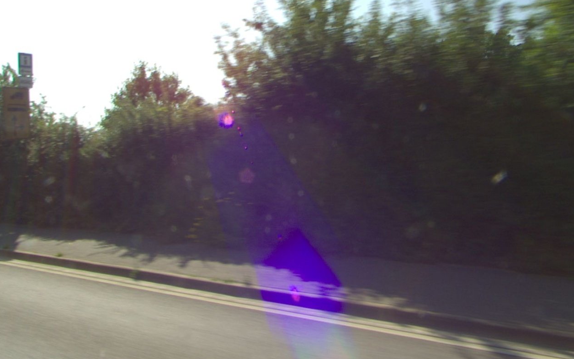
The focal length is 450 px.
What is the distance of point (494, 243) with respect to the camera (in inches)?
285

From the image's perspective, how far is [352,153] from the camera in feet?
27.3

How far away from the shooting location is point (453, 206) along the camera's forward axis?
7456mm

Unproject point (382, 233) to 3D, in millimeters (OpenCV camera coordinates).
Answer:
(1635, 908, 7937)

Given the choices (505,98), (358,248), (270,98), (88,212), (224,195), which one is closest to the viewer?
(505,98)

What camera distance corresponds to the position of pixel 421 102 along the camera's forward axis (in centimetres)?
769

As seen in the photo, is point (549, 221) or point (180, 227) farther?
point (180, 227)

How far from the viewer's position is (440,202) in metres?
7.50

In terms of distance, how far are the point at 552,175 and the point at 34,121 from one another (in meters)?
14.4

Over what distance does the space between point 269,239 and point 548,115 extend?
201 inches

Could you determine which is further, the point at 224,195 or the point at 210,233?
the point at 224,195

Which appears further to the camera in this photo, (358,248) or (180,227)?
(180,227)

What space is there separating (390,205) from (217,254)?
3228 mm

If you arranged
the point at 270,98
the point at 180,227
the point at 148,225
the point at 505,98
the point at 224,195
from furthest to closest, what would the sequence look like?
1. the point at 148,225
2. the point at 180,227
3. the point at 224,195
4. the point at 270,98
5. the point at 505,98

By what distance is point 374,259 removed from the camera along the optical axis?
7.72m

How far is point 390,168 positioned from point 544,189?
2.24m

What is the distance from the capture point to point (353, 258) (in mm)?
7777

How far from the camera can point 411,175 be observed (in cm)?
779

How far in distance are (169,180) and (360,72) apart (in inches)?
191

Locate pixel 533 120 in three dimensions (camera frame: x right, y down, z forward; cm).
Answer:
(370, -85, 706)

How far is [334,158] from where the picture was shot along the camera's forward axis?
8431mm

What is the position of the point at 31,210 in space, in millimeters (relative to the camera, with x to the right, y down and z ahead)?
(-7409, 867, 12491)

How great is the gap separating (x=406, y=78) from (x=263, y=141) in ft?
9.53
